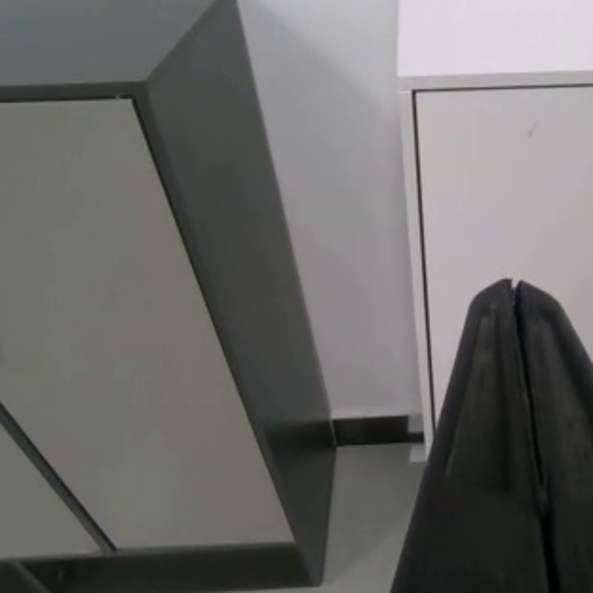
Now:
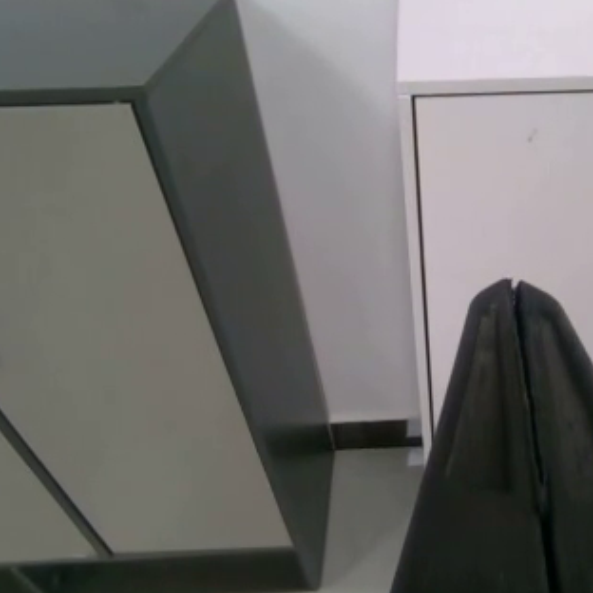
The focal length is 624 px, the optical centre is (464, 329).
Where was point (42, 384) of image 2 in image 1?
[45, 381]
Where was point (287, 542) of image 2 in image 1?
[289, 538]
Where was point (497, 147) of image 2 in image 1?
[497, 142]
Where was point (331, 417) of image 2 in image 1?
[333, 413]
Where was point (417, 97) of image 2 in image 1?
[417, 92]
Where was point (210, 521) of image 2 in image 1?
[212, 517]
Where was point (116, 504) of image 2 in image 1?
[119, 500]
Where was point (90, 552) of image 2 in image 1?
[93, 547]
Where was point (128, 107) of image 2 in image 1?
[129, 102]
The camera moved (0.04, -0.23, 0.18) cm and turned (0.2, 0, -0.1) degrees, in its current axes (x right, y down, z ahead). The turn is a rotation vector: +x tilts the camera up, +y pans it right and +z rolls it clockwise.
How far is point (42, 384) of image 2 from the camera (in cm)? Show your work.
Match in image 1: (45, 381)
Lens distortion: small
Corrected for the turn = (45, 381) rotated by (-0.2, 0, 0.1) degrees = (45, 382)
Disparity in x = 45 − 42 = 3 px, too small to triangulate
Depth ≈ 63.8 cm
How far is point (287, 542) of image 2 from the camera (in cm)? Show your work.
Match in image 1: (289, 538)
Lens distortion: small
Corrected for the turn = (289, 538) rotated by (-0.2, 0, 0.1) degrees = (288, 540)
Disparity in y = 540 − 542 = -2 px, too small to triangulate
Depth ≈ 89.2 cm
